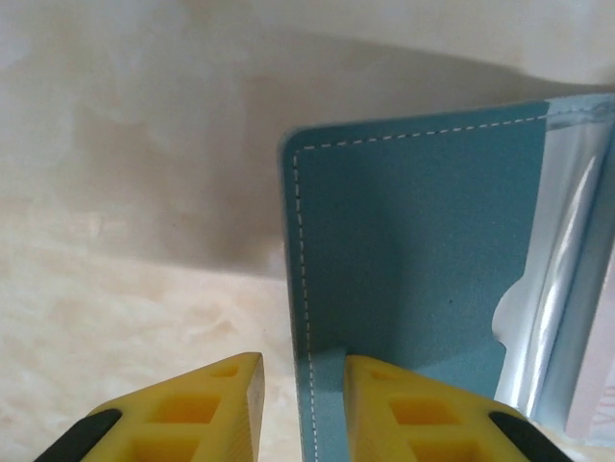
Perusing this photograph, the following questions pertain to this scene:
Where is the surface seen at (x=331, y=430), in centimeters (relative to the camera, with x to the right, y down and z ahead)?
(0.8, 5.3, 10.1)

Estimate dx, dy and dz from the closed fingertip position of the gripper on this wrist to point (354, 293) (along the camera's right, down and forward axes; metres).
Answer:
(0.011, -0.021, -0.007)

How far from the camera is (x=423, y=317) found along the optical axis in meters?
0.094

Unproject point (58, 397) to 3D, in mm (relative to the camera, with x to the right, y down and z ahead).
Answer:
(-99, 66, 152)

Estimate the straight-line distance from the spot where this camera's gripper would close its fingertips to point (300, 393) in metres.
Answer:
0.006

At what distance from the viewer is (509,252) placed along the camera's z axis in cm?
9.5

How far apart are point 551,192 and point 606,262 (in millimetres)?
27

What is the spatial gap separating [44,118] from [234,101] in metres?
0.053

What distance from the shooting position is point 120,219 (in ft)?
0.368

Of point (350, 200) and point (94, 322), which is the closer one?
point (350, 200)

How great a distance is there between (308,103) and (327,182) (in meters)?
0.026

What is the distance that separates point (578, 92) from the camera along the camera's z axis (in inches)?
3.33

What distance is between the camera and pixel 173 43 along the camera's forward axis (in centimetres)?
8.9

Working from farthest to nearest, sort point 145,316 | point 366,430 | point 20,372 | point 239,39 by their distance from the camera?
1. point 20,372
2. point 145,316
3. point 239,39
4. point 366,430

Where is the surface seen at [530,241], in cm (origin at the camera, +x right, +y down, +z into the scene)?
(5.9, 0.2, 9.6)

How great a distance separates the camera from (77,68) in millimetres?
94

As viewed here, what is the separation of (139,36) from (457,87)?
0.249 ft

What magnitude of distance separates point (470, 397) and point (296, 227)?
0.150 ft

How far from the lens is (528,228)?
0.309 feet

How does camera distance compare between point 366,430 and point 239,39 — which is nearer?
point 366,430

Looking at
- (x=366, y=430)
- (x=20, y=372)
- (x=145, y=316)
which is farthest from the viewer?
(x=20, y=372)

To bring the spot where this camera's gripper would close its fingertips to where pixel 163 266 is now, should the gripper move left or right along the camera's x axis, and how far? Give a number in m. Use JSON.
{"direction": "left", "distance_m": 0.044}

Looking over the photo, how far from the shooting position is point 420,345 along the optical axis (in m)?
0.097

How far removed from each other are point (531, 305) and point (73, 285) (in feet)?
0.466

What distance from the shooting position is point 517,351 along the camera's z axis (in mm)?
109

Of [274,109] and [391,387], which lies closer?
[391,387]

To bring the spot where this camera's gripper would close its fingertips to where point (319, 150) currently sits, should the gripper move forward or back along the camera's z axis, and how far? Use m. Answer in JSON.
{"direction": "back", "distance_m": 0.018}
